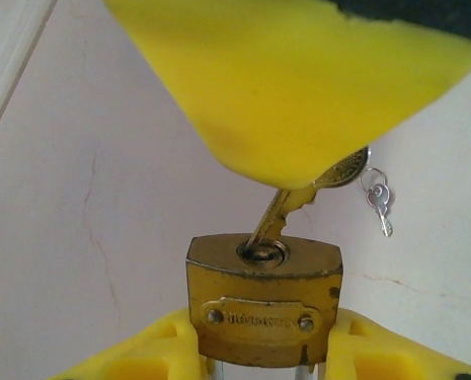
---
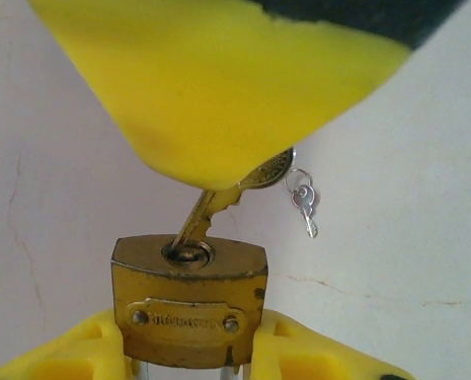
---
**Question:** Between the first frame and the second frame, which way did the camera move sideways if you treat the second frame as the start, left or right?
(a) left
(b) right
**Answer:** a

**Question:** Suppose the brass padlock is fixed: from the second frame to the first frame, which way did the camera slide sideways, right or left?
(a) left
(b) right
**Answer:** a

